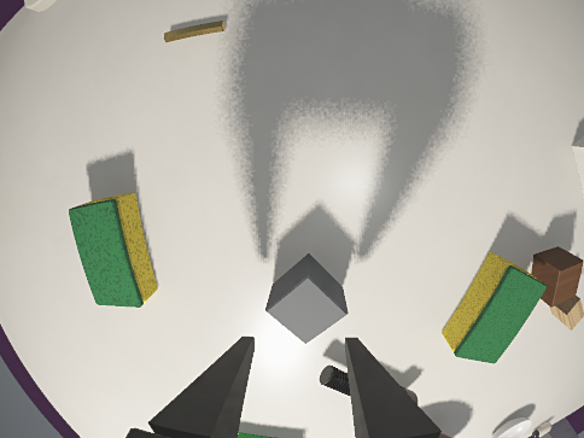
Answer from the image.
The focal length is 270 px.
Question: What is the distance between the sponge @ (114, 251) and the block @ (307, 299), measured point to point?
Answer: ~14.9 centimeters

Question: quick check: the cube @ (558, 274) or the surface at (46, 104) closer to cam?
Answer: The cube @ (558, 274)

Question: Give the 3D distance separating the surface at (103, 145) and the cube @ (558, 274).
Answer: ~40.3 centimeters

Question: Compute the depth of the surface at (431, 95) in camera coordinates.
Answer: ~16.4 centimeters

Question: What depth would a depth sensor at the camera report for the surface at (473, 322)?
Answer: ~17.4 centimeters

